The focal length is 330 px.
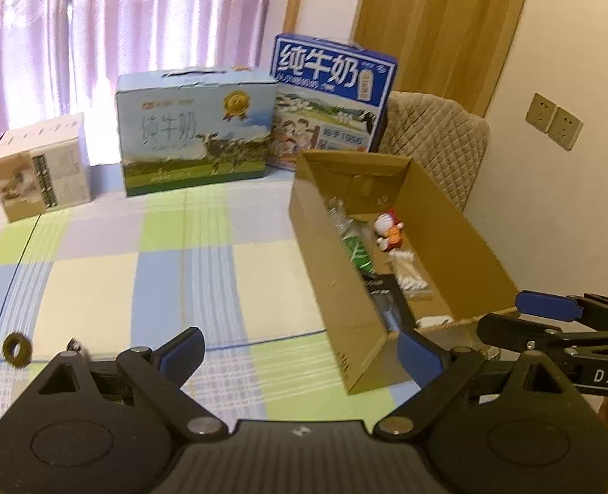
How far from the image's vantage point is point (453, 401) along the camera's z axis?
6.9cm

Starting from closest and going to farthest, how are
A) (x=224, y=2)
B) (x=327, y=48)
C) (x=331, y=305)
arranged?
(x=331, y=305)
(x=327, y=48)
(x=224, y=2)

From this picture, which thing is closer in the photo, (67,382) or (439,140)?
(67,382)

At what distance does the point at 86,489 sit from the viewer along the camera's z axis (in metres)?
0.03

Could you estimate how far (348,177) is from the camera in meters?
0.55

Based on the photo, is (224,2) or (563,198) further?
(224,2)

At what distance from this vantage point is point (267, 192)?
62.0cm

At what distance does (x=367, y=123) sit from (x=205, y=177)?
0.32 meters

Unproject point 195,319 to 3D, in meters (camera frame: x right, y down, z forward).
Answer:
(-0.138, 0.092, 0.395)

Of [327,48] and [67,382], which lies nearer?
[67,382]

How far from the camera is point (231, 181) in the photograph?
0.62 m

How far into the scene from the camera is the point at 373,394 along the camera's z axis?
0.36 meters

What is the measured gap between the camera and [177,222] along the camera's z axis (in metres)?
0.52

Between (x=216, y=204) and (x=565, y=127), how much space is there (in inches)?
33.85

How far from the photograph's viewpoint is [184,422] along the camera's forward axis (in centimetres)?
5.9

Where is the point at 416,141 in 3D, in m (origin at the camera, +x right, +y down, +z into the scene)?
(0.282, -0.265, 0.763)

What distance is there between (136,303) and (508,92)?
3.403 feet

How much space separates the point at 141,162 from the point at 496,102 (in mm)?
952

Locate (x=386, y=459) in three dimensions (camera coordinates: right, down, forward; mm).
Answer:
(15, 39, 50)

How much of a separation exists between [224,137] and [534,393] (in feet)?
1.89

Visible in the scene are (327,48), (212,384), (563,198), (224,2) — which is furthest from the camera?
(224,2)

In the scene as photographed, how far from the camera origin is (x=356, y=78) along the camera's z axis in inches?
20.99

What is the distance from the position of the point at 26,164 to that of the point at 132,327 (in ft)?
1.13
